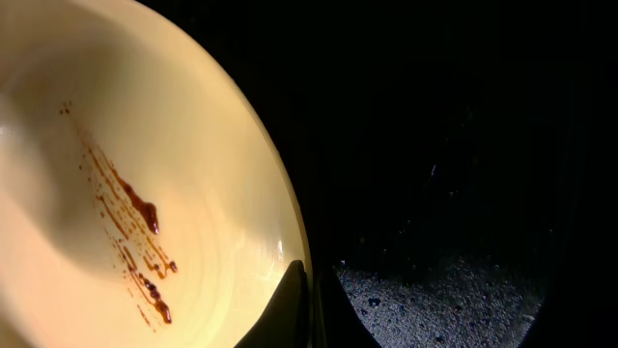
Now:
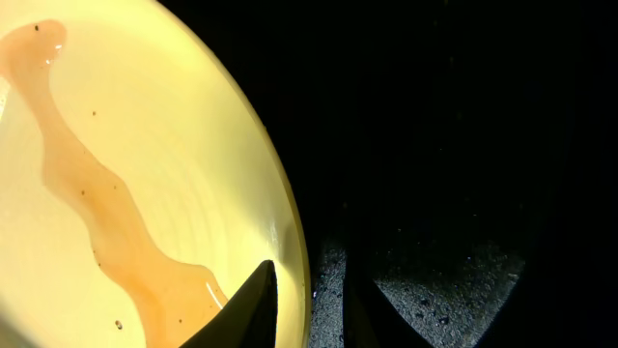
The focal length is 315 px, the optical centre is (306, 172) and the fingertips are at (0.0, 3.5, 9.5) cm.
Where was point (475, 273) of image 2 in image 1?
[491, 312]
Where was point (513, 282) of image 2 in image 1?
[528, 324]
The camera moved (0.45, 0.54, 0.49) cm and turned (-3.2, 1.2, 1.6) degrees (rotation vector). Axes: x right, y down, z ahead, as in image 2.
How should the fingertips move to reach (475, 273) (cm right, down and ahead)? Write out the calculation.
Same point in image 1: (491, 312)
Lens distortion: small
Without the rotation = (491, 312) rotated by (3.2, -1.2, -1.6) degrees = (482, 285)
Shift in y = 285 - 273 = 12 px
Pixels from centre = 285 - 172 = 113 px
Depth = (focal length · move down - pixels from centre · move ahead) / shift = (315 · 0.54 - 113 · 0.49) / 12 = (170.1 - 55.37) / 12 = 114.73 / 12 = 9.6 cm
Right of the camera = (x - centre x) · depth / focal length = (475 - 306) · 9.6 / 315 = 5.2 cm
Down from the camera = (y - centre y) · depth / focal length = (273 - 172) · 9.6 / 315 = 3.1 cm
Offset = (right, down, depth) - fingertips = (5.2, 3.1, 9.6) - (0.0, 3.5, 9.5) = (5.2, -0.4, 0.1) cm
Between the fingers? no
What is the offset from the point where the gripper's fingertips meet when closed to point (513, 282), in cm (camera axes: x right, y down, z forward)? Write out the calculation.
Same point in image 1: (528, 324)
Lens distortion: small
Without the rotation = (528, 324) rotated by (3.2, -1.2, -1.6) degrees = (517, 295)
Shift in y = 295 - 282 = 13 px
Pixels from centre = 295 - 172 = 123 px
Depth = (focal length · move down - pixels from centre · move ahead) / shift = (315 · 0.54 - 123 · 0.49) / 13 = (170.1 - 60.27) / 13 = 109.83 / 13 = 8.4 cm
Right of the camera = (x - centre x) · depth / focal length = (513 - 306) · 8.4 / 315 = 5.5 cm
Down from the camera = (y - centre y) · depth / focal length = (282 - 172) · 8.4 / 315 = 2.9 cm
Offset = (right, down, depth) - fingertips = (5.5, 2.9, 8.4) - (0.0, 3.5, 9.5) = (5.5, -0.6, -1.1) cm
Between the fingers? no
